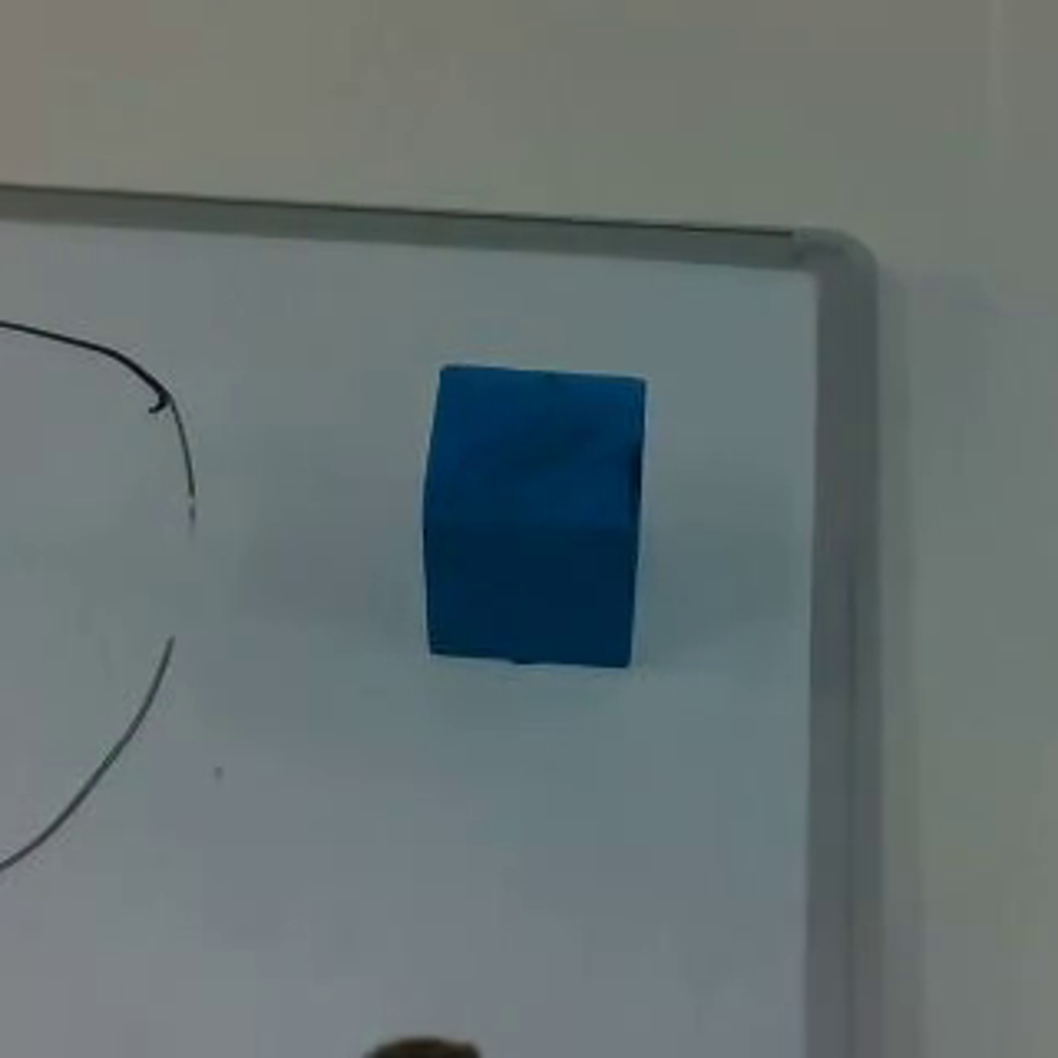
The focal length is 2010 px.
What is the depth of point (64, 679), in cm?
47.5
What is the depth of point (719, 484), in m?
0.519
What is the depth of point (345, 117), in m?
0.629
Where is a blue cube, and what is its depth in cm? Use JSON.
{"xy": [540, 451], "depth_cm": 45.5}
